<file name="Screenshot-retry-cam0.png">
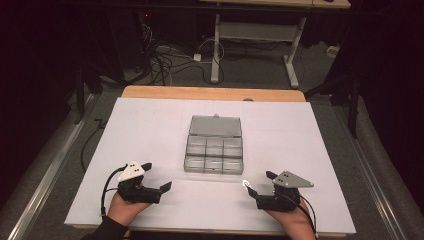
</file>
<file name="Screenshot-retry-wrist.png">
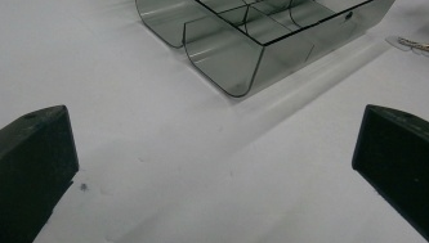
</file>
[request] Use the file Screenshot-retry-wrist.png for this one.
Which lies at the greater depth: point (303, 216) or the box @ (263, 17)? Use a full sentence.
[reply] Of point (303, 216) and the box @ (263, 17), the more distant from the viewpoint is the box @ (263, 17).
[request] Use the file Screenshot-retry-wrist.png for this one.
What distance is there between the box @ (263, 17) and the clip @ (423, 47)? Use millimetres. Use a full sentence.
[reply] The distance from the box @ (263, 17) to the clip @ (423, 47) is 158 mm.
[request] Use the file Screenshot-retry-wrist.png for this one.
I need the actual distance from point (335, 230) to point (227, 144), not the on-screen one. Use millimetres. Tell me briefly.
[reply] The 3D distance between point (335, 230) and point (227, 144) comes to 68 mm.
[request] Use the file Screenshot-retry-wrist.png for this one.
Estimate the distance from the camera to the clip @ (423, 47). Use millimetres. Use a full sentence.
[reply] In camera coordinates, the clip @ (423, 47) has a depth of 271 mm.
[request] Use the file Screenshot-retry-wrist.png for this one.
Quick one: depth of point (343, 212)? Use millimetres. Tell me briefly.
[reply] The distance from the camera to point (343, 212) is 141 mm.
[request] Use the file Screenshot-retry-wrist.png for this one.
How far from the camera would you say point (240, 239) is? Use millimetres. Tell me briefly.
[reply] The depth of point (240, 239) is 122 mm.
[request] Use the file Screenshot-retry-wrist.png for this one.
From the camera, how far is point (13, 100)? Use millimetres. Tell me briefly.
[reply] From the lens, point (13, 100) is about 148 mm away.
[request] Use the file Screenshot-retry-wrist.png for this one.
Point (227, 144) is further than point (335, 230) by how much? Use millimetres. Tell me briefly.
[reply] The range offset of point (227, 144) beyond point (335, 230) is 22 mm.
